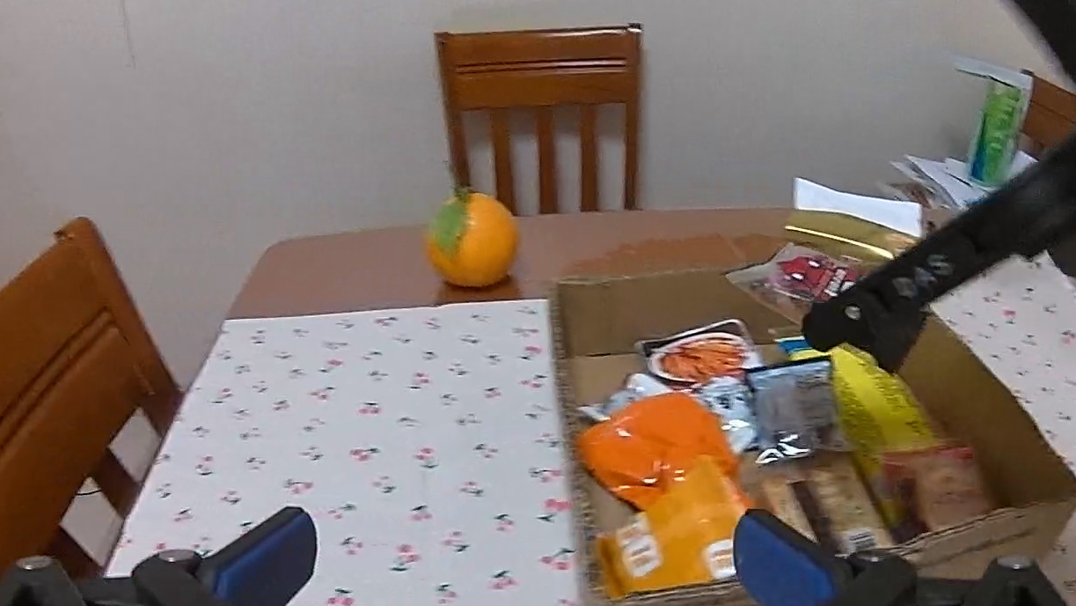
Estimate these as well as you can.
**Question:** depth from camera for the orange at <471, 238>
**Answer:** 52.5 cm

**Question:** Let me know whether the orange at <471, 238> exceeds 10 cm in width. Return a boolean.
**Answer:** false

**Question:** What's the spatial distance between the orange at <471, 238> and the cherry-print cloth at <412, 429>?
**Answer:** 18.4 cm

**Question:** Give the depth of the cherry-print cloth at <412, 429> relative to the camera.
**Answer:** 41.2 cm

